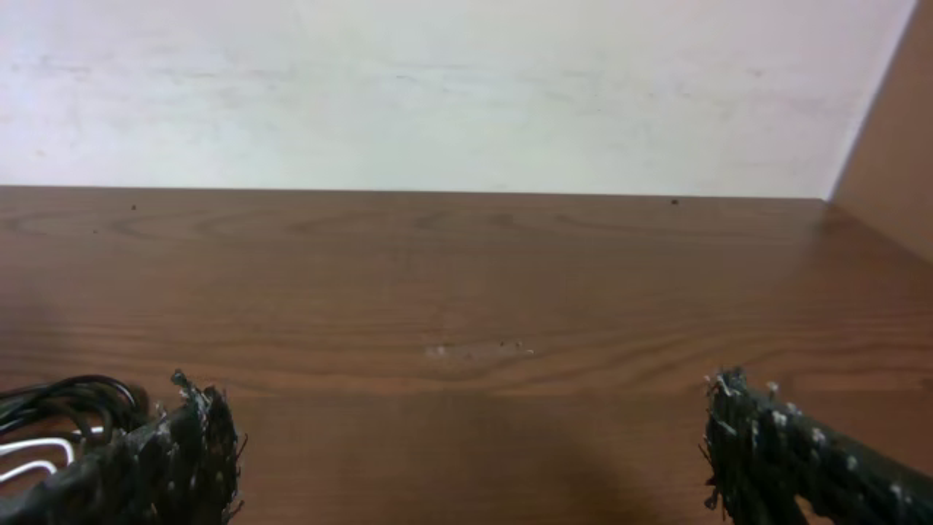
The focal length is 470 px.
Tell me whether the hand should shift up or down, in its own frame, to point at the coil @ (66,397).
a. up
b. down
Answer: b. down
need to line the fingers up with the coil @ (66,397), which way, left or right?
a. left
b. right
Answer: a. left
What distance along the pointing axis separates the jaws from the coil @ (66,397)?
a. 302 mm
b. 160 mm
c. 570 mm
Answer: b. 160 mm
